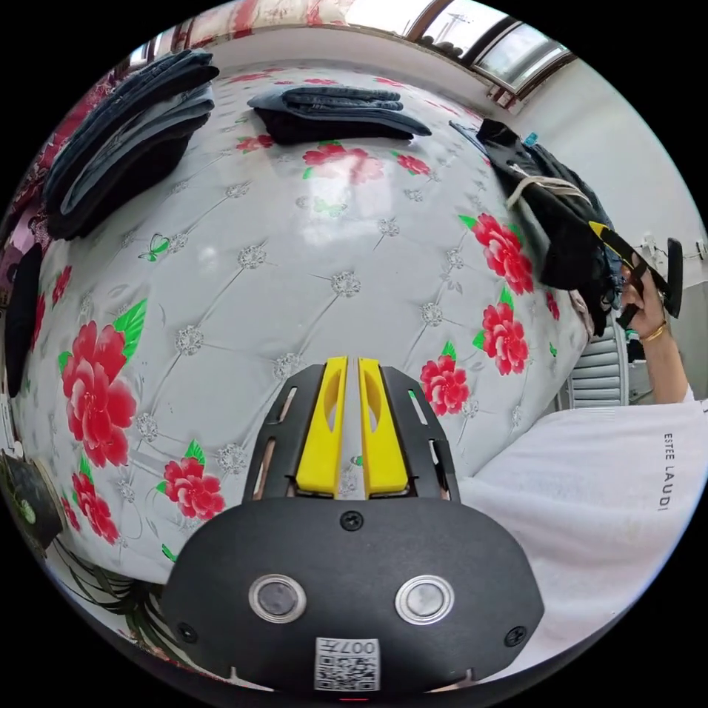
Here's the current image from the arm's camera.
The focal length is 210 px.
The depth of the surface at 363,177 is 311 millimeters.
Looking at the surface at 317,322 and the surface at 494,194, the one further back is the surface at 494,194.
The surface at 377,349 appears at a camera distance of 265 millimeters.
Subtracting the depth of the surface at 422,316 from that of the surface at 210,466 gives -95 millimeters.
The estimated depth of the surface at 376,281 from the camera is 279 millimeters.
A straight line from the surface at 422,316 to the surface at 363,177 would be 291 millimeters long.
